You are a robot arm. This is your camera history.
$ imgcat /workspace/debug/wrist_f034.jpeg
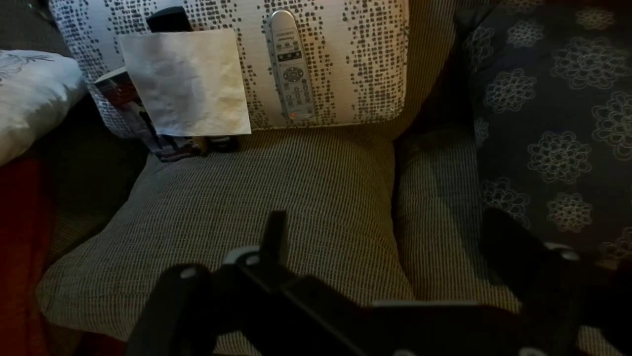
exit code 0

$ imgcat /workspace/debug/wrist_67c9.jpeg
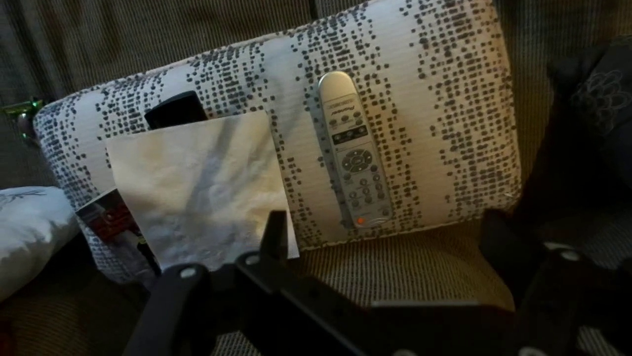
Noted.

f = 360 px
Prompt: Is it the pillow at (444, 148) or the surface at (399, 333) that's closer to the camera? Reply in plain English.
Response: The surface at (399, 333) is nearer the lens.

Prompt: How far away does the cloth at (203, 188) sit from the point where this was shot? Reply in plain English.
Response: It's about 378 mm away.

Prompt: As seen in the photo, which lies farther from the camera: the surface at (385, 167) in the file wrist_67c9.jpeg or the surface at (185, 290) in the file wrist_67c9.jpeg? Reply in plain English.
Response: The surface at (385, 167) in the file wrist_67c9.jpeg is more distant.

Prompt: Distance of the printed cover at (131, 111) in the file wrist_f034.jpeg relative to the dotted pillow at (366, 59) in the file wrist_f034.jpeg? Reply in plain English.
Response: Straight line: 393 mm.

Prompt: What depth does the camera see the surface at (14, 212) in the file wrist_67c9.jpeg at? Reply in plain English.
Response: It's roughly 536 mm from the lens.

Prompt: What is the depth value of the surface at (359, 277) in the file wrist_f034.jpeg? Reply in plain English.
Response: Its depth is about 498 mm.

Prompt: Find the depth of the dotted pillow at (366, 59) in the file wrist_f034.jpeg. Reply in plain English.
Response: The dotted pillow at (366, 59) in the file wrist_f034.jpeg sits about 552 mm away.

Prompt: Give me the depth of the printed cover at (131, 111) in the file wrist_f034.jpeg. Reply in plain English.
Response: Its depth is about 602 mm.

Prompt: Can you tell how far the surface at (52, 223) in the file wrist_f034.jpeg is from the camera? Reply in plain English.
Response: Depth: 596 mm.

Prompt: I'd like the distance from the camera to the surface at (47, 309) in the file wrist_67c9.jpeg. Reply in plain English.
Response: Around 496 mm.

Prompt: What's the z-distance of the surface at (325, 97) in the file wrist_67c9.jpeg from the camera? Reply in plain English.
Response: Around 339 mm.

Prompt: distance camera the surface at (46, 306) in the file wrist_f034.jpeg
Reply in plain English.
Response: Its depth is about 508 mm.

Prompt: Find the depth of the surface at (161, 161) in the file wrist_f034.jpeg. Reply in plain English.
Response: The camera is 673 mm from the surface at (161, 161) in the file wrist_f034.jpeg.

